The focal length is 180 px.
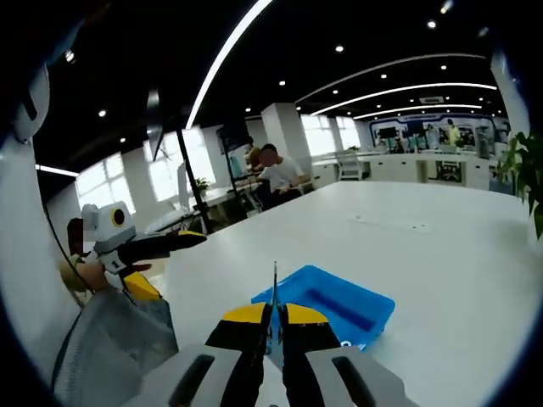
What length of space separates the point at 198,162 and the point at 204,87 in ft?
7.326

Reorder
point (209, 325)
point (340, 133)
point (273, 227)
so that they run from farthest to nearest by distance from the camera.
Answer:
1. point (340, 133)
2. point (273, 227)
3. point (209, 325)

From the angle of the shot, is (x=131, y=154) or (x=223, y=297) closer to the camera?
(x=223, y=297)

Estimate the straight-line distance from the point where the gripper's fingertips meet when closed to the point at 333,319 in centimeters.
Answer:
15.6

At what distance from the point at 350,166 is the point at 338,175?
0.349 meters

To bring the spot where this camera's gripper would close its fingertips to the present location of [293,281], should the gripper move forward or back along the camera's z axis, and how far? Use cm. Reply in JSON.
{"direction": "forward", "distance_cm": 15.2}

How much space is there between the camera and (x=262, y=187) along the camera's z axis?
2.441m

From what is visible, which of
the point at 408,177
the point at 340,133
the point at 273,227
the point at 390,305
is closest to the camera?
the point at 390,305

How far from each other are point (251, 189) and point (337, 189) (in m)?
1.416

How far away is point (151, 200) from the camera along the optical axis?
3.413m

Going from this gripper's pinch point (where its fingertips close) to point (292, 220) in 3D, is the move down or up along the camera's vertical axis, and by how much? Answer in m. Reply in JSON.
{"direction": "up", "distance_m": 0.047}

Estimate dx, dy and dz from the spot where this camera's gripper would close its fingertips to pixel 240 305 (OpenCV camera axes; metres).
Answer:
(-0.067, 0.107, 0.180)

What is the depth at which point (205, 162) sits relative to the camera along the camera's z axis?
4.002 metres

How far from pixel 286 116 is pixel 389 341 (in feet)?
13.459

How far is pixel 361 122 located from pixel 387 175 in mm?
3984

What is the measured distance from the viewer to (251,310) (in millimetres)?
88

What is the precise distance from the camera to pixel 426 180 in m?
2.084

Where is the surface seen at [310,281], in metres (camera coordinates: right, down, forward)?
(0.063, 0.111, 0.288)

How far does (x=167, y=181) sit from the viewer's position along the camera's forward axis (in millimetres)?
3574

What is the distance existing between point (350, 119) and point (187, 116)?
5031mm

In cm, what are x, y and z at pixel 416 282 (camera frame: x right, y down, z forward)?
(24.7, 11.6, 22.3)

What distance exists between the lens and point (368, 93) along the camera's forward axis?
327.2 centimetres

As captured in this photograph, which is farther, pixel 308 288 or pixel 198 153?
pixel 198 153

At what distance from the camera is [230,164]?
1924mm

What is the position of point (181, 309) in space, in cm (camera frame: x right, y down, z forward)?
(-20.0, 20.2, 31.1)

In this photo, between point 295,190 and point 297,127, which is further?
point 297,127

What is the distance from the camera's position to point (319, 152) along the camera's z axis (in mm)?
5000
